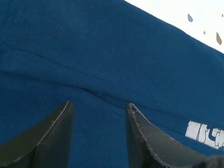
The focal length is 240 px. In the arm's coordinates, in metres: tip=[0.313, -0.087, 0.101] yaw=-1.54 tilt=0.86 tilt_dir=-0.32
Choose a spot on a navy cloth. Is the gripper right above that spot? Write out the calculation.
Navy cloth: pixel (96, 42)
Going straight down, the gripper lands at: (67, 88)
Error right in the image ≈ 0.028 m
Error up in the image ≈ 0.046 m
Image right, in the arm's axes = (cos(yaw), sin(yaw)) = (cos(-1.54), sin(-1.54)) = (0.031, -1.000)
Image up, in the arm's axes = (-sin(yaw), cos(yaw)) = (1.000, 0.031)
Move = error right × image right + error up × image up = 0.028 × (0.031, -1.000) + 0.046 × (1.000, 0.031) = (0.047, -0.027) m
Target = tip + move = (0.313, -0.087) + (0.047, -0.027) = (0.360, -0.114) m
Length of the move = √(0.047² + (-0.027)²) = 0.054 m
Lined up (within 0.02 m)? 0.054 ≥ 0.02, so no
